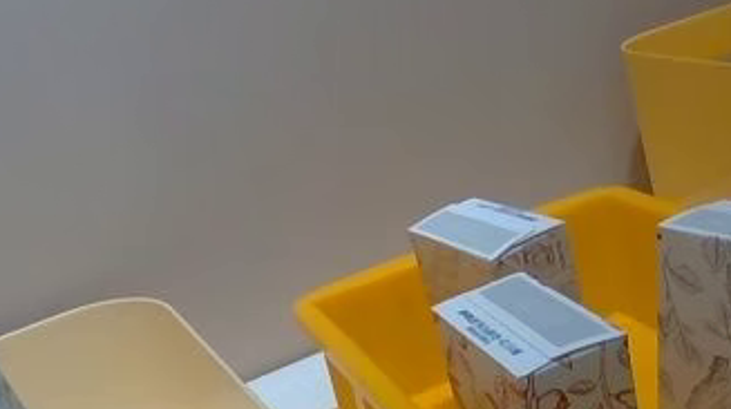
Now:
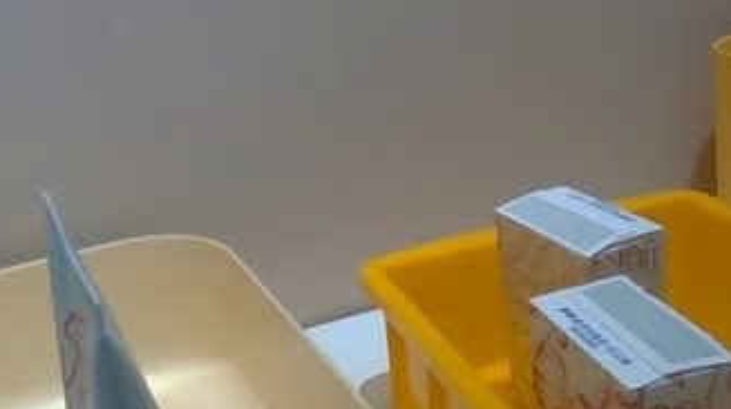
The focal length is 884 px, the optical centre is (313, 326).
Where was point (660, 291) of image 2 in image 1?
[567, 284]
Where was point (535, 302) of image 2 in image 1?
[437, 309]
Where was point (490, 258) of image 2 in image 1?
[417, 281]
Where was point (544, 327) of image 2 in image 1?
[447, 332]
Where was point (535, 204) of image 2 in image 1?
[445, 218]
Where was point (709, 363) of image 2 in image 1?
[595, 341]
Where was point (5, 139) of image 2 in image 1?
out of view
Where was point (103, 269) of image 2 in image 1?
[48, 339]
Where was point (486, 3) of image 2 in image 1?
[390, 38]
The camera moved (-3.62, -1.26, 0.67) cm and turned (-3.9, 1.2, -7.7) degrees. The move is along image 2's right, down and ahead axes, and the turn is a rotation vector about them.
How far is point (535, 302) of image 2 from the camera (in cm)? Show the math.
Same point in image 1: (437, 309)
Lens distortion: small
Without the rotation = (437, 309) rotated by (3.9, -1.2, 7.7) degrees = (424, 265)
Shift in x = 424 - 535 = -111 px
Pixels from centre = 424 - 313 = 111 px
Depth = (focal length · move right - pixels from centre · move ahead) / shift = (884 · (-3.62) - 111 · 0.67) / (-111) = (-3200.08 - 74.37) / (-111) = -3274.45 / (-111) = 29.5 cm
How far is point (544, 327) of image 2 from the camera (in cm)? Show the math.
Same point in image 1: (447, 332)
Lens distortion: small
Without the rotation = (447, 332) rotated by (3.9, -1.2, 7.7) degrees = (430, 289)
Shift in x = 430 - 544 = -114 px
Pixels from centre = 430 - 313 = 117 px
Depth = (focal length · move right - pixels from centre · move ahead) / shift = (884 · (-3.62) - 117 · 0.67) / (-114) = (-3200.08 - 78.39) / (-114) = -3278.47 / (-114) = 28.8 cm
